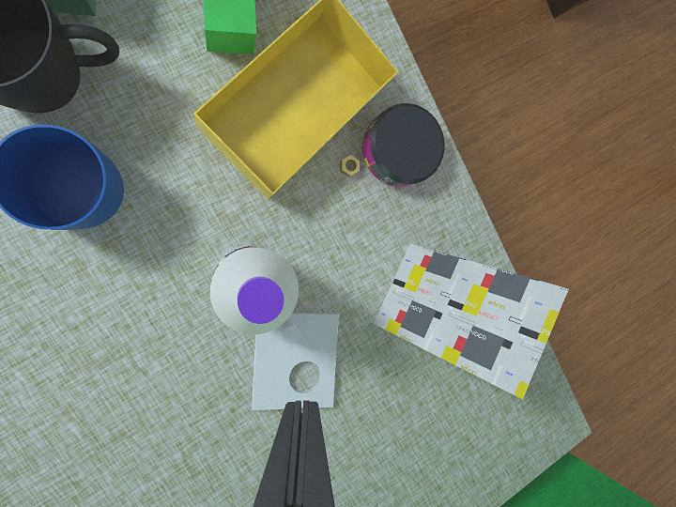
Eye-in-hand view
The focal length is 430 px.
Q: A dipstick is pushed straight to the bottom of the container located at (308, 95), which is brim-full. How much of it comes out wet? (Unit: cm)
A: 4.7 centimetres
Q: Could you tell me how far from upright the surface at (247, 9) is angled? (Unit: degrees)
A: 90°
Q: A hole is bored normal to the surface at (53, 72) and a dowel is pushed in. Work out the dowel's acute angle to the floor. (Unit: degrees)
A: 2°
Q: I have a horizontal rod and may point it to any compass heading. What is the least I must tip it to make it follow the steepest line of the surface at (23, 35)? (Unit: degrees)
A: 2°
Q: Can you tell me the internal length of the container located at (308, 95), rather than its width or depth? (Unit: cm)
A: 17.5 centimetres
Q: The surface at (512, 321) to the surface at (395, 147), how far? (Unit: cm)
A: 20.6 centimetres
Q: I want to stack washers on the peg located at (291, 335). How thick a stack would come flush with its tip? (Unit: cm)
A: 3.0 centimetres
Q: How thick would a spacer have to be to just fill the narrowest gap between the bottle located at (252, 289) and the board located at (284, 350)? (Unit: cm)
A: 0.4 centimetres
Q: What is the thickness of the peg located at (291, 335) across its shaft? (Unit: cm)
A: 1.8 centimetres
